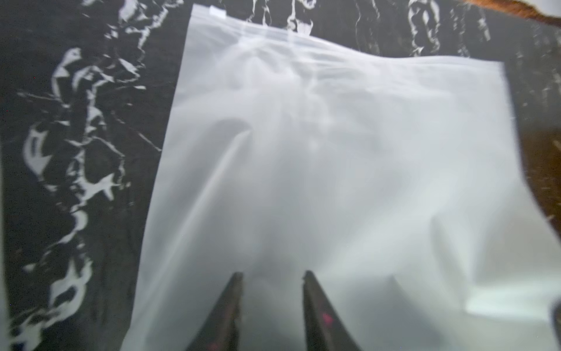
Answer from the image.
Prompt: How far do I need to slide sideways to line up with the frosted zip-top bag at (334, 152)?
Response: Right by 4 cm.

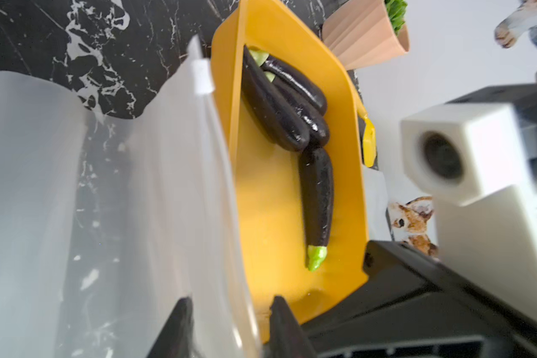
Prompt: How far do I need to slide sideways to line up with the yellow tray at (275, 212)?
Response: Right by 5 cm.

